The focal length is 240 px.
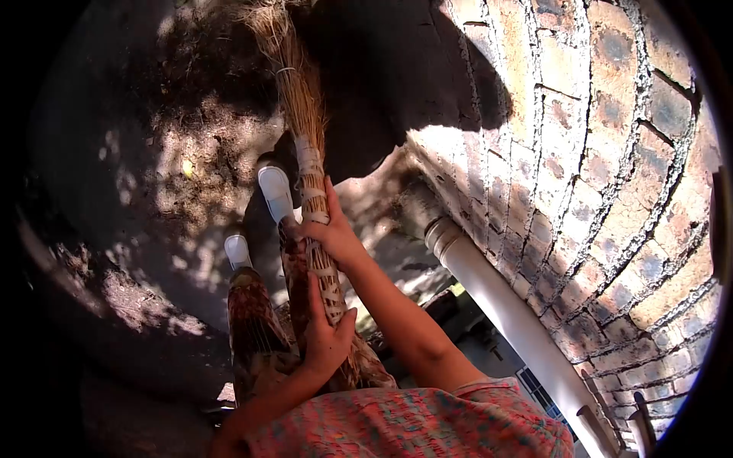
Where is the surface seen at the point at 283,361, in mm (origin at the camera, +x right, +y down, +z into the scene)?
(-194, 301, 439)

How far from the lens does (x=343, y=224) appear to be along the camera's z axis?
0.359 meters

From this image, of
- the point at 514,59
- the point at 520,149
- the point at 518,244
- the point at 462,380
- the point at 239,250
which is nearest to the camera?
the point at 514,59

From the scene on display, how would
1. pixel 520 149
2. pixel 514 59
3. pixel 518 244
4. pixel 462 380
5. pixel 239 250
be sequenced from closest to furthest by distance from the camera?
1. pixel 514 59
2. pixel 462 380
3. pixel 520 149
4. pixel 518 244
5. pixel 239 250

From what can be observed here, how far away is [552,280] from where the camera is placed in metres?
0.387

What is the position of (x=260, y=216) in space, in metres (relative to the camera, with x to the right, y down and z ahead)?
(-0.385, -0.034, 0.766)

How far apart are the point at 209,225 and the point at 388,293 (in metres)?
0.710

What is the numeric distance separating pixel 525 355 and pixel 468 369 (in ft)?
1.401

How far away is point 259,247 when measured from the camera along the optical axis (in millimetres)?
847

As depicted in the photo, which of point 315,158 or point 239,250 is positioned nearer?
point 315,158

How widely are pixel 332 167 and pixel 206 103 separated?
468 mm

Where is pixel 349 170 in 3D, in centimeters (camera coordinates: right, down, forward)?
(-7.2, -19.4, 79.8)

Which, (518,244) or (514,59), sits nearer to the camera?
(514,59)

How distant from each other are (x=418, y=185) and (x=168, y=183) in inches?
35.98

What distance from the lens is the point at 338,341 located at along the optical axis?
0.994 feet

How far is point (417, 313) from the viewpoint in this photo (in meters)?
0.323

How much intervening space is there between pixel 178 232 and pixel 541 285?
44.24 inches

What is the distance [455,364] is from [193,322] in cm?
140.0

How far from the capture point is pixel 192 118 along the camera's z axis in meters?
0.471

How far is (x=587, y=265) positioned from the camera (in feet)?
0.863

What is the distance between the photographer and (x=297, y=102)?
1.174 ft

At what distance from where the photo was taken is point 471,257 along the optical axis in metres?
0.718

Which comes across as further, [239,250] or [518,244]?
[239,250]
